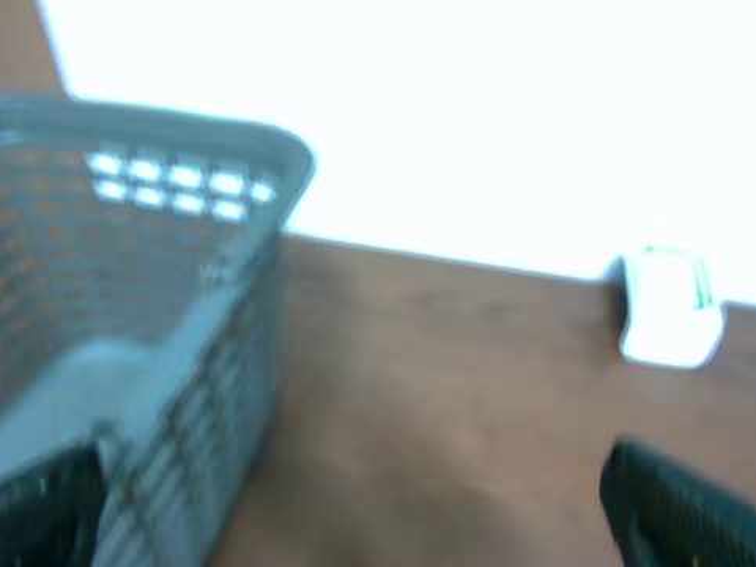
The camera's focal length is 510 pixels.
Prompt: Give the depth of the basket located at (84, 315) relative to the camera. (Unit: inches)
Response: 20.1 inches

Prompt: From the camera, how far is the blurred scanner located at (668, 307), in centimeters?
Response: 53.7 centimeters

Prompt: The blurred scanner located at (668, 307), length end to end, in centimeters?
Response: 13.5 centimeters

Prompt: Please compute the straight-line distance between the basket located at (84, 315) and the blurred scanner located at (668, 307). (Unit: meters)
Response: 0.604 meters

